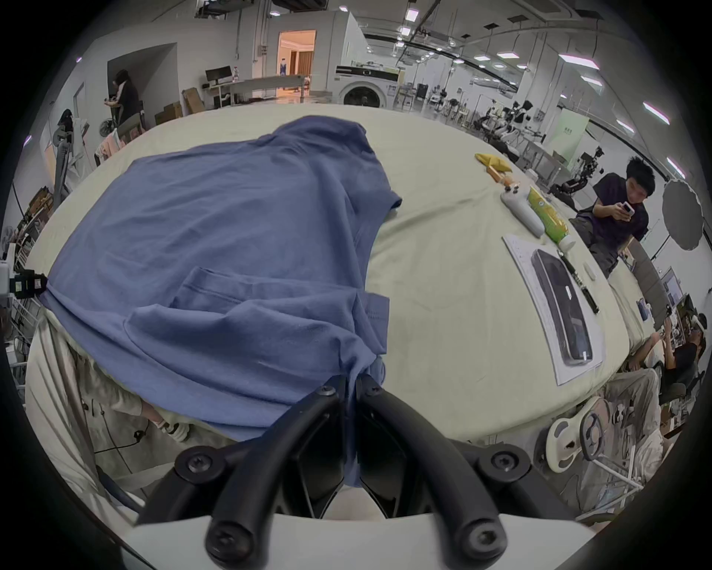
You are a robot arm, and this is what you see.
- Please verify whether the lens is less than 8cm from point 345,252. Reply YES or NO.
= NO
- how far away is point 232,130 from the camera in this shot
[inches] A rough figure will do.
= 16
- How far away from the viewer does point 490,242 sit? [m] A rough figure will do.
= 0.24
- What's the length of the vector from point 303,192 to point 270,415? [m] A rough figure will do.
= 0.24
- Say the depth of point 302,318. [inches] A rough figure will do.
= 7
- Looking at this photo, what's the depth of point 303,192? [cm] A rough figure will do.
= 24
